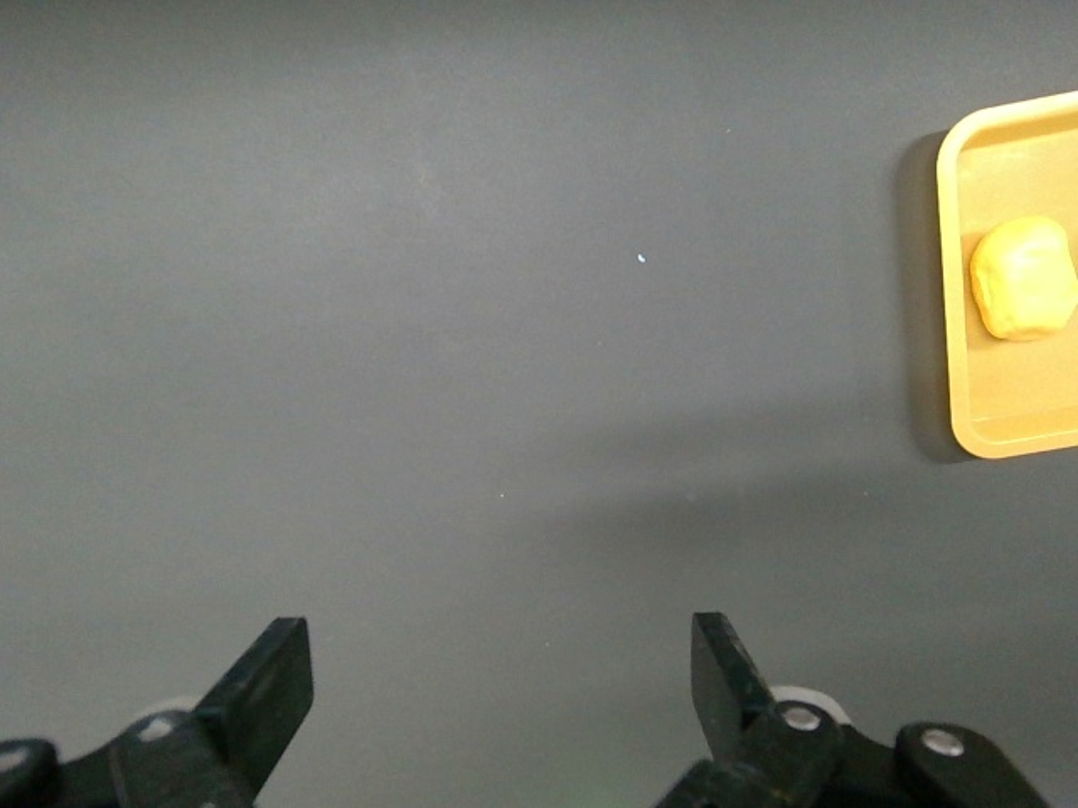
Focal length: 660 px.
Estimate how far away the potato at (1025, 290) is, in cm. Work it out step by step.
Physical size ≈ 8.9 cm
Opposite edges: (1007, 221), (1038, 336)
Apparent size = sqrt((1038 - 1007)^2 + (336 - 221)^2) = 119 px
Distance from the camera = focal length * physical size / apparent size = 660 * 8.9 / 119 = 49.4 cm
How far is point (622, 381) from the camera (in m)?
0.54
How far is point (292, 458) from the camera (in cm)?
55.3
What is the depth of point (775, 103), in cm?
49.1
